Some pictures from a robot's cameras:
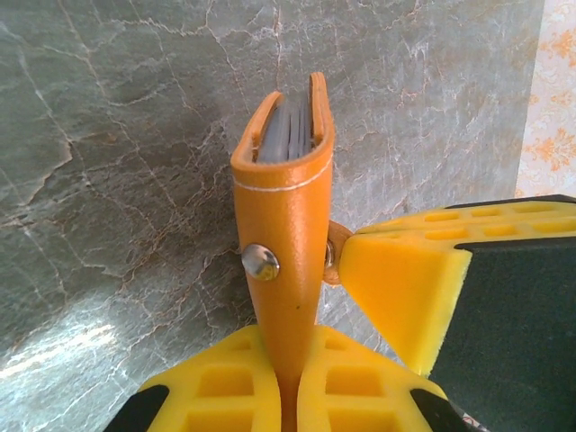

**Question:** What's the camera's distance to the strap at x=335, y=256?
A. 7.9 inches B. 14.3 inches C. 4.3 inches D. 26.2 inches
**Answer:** C. 4.3 inches

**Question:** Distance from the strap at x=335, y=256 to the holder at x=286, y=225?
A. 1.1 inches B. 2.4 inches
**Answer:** B. 2.4 inches

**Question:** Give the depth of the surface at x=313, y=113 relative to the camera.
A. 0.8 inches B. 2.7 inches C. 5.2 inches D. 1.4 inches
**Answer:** B. 2.7 inches

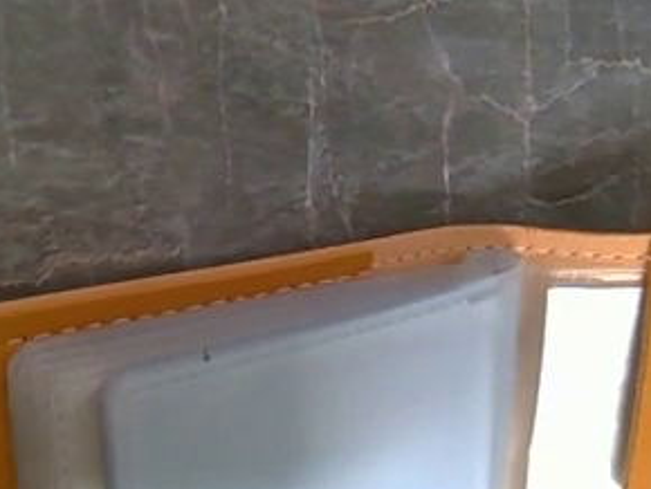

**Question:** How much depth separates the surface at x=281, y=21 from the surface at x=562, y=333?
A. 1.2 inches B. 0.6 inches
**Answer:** A. 1.2 inches

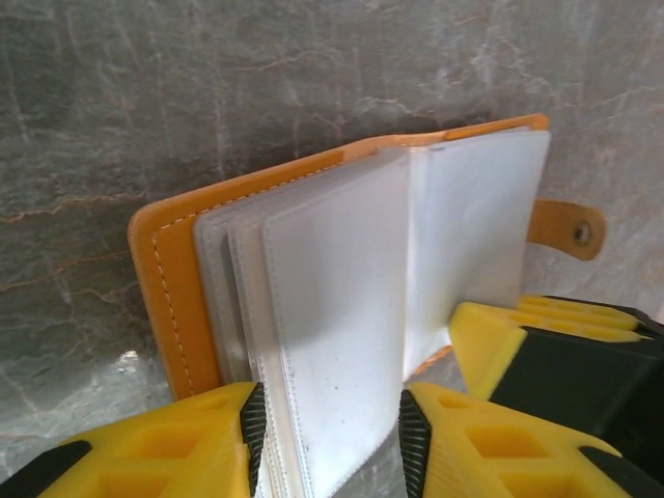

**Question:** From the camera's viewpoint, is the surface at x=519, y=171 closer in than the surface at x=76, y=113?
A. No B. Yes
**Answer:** A. No

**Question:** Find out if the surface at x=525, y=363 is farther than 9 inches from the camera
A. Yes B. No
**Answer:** B. No

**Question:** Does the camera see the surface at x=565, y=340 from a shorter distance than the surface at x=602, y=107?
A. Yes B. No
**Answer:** A. Yes

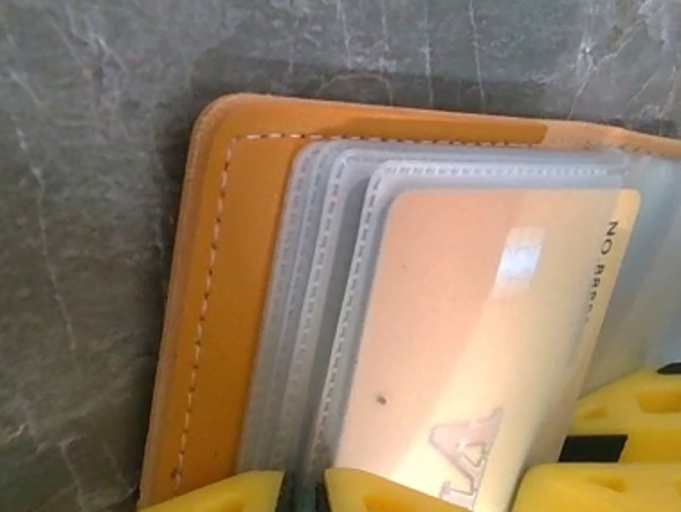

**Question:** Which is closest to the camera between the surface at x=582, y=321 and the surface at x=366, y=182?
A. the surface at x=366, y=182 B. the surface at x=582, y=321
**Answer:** A. the surface at x=366, y=182

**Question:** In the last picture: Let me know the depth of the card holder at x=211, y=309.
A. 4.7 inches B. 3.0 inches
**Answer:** B. 3.0 inches

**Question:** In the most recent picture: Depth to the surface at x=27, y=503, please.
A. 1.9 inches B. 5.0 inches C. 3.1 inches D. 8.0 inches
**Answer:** C. 3.1 inches

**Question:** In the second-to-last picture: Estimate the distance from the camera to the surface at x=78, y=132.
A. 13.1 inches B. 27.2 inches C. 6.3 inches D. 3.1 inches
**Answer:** D. 3.1 inches

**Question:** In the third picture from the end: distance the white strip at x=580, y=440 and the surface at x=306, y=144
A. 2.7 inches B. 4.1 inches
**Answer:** A. 2.7 inches

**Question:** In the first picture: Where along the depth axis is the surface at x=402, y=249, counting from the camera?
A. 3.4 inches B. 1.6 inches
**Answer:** A. 3.4 inches

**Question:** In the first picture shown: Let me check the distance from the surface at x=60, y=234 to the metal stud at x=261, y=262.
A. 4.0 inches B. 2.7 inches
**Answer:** B. 2.7 inches

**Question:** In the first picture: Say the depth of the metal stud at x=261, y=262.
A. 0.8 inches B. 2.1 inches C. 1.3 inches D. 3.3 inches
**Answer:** B. 2.1 inches

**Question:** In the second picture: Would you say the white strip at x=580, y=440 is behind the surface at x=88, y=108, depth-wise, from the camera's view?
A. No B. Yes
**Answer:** B. Yes

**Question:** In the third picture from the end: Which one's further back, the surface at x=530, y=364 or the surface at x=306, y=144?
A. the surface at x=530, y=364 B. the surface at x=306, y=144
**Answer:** A. the surface at x=530, y=364

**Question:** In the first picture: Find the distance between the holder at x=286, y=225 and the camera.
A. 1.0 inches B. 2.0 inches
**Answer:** B. 2.0 inches

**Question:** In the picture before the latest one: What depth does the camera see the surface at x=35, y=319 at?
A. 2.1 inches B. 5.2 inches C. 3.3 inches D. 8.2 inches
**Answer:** C. 3.3 inches

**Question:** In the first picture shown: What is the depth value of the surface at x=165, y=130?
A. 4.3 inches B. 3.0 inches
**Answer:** A. 4.3 inches

